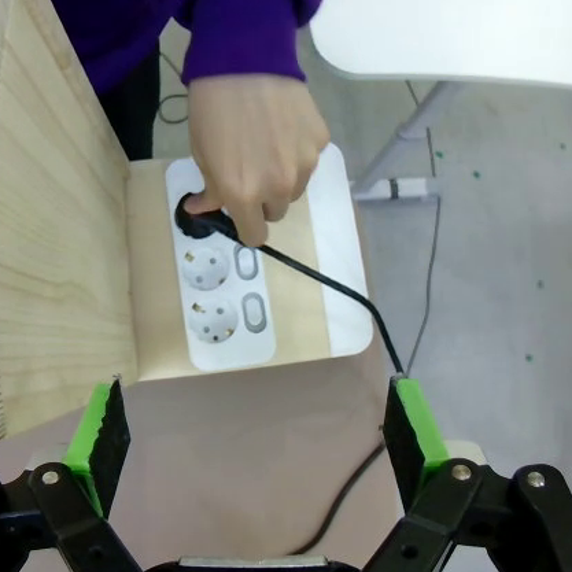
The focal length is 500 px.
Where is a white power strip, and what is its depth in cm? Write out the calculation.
Pixel: (222, 284)
Edges: (177, 269), (261, 256)
Size in pixels = sqrt((261 - 177)**2 + (269 - 256)**2) = 85 px
Physical size ~ 6.8 cm
Distance from the camera = focal length * physical size / size in pixels = 500 * 6.8 / 85 = 40.0 cm
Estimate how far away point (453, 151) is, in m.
1.484
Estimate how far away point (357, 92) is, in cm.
150.1
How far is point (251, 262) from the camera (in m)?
0.395
